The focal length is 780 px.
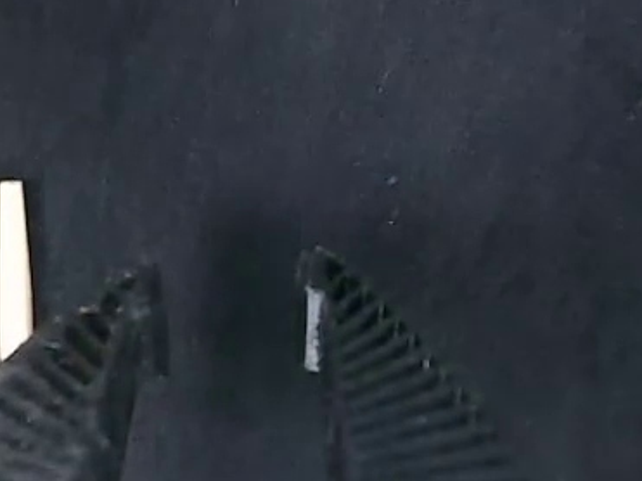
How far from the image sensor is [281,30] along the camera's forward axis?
143 millimetres

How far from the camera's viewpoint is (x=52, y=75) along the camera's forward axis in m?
0.136

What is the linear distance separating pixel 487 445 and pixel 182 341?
6.5 cm

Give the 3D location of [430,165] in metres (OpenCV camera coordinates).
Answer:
(0.020, -0.014, 0.150)

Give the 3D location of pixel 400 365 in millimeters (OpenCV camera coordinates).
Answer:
(10, 17, 109)

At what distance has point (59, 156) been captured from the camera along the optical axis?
5.42 inches

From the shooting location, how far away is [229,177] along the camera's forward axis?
14.3cm

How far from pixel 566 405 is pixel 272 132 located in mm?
76

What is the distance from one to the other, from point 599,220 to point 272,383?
0.069 meters

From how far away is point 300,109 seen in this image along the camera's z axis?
5.69 inches

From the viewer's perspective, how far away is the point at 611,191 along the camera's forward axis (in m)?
0.156

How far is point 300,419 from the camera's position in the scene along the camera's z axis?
0.490 feet

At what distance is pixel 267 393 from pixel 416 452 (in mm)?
57

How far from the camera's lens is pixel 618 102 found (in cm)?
15.5

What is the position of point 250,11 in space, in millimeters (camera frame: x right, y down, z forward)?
(-13, -42, 141)

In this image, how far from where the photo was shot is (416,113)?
0.148 m

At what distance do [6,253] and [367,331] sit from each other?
2.62 inches
